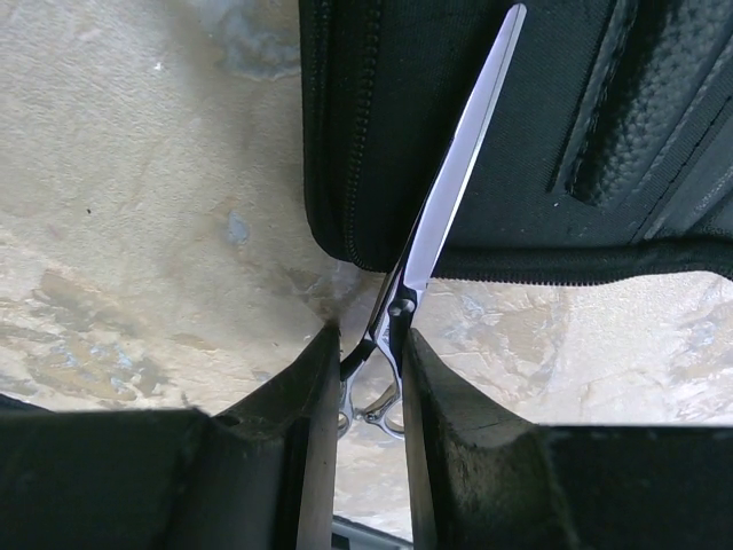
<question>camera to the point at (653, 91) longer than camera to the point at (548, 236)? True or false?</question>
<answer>False.</answer>
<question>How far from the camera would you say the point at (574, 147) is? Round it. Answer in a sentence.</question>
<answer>The camera is separated from the point at (574, 147) by 0.10 meters.</answer>
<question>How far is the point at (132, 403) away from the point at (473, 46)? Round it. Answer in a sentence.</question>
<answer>From the point at (132, 403) to the point at (473, 46) it is 0.16 meters.</answer>
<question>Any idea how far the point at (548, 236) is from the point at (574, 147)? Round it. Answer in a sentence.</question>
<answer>The vector from the point at (548, 236) to the point at (574, 147) has a length of 0.03 meters.</answer>
